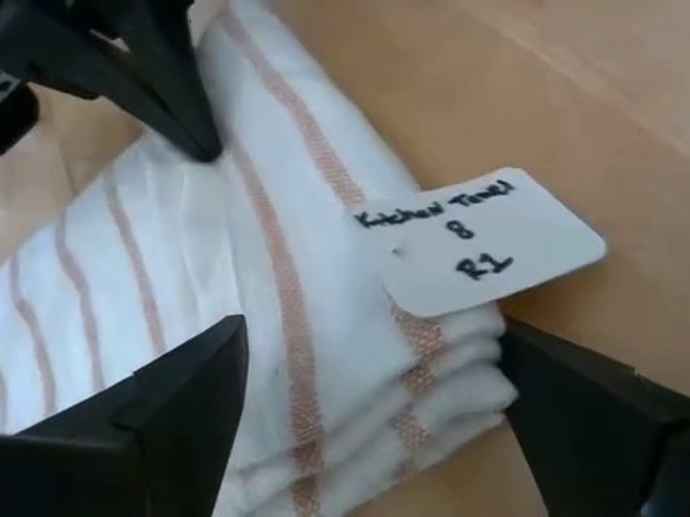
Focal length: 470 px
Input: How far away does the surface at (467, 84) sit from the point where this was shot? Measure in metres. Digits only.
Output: 0.15
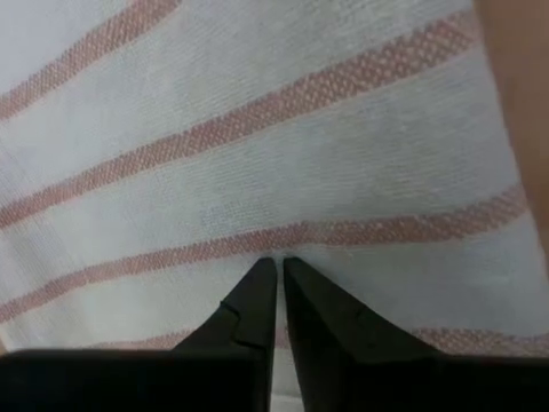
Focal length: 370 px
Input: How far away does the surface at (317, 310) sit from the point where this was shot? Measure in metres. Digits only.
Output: 0.07
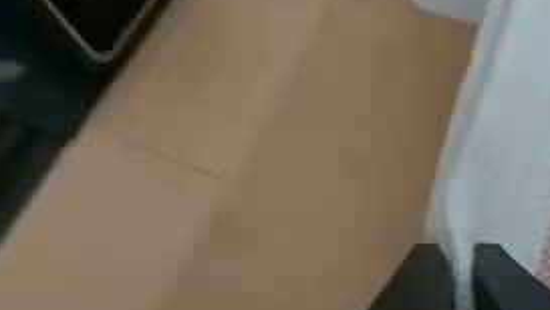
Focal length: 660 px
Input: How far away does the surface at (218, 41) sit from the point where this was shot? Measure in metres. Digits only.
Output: 0.19
